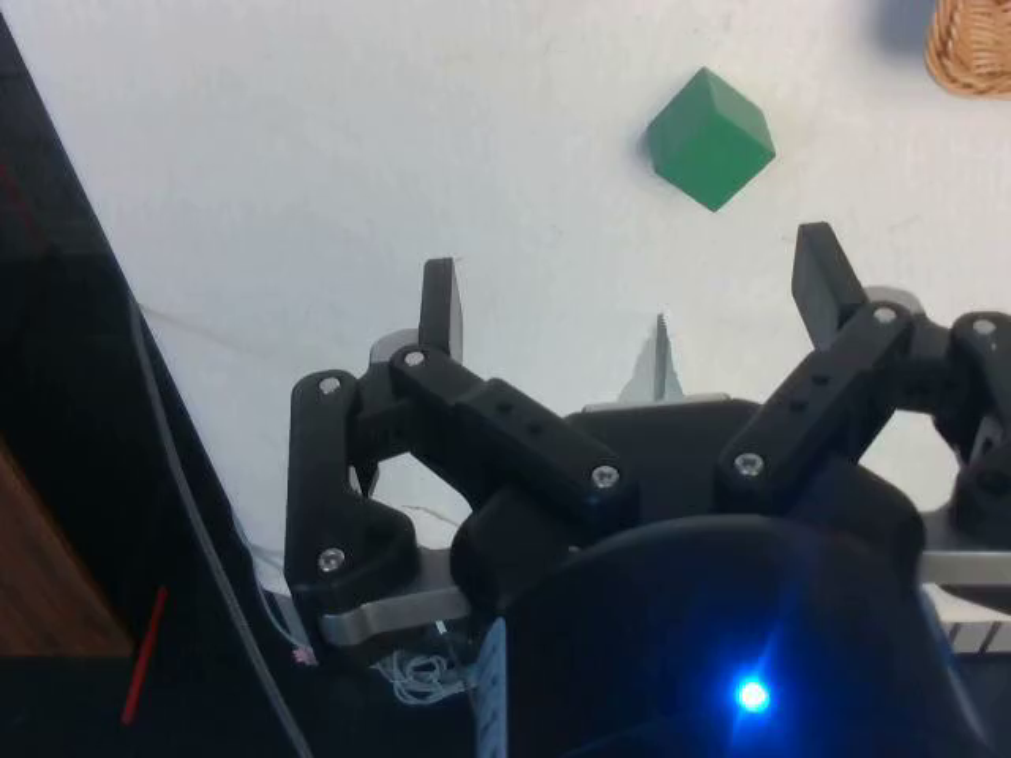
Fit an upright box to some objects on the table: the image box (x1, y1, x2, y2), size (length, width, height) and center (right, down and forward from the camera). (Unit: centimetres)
- green cube: [648, 68, 776, 210]; [5.2, 5.1, 5.0]; [11.9, -14.3, 56.5] cm

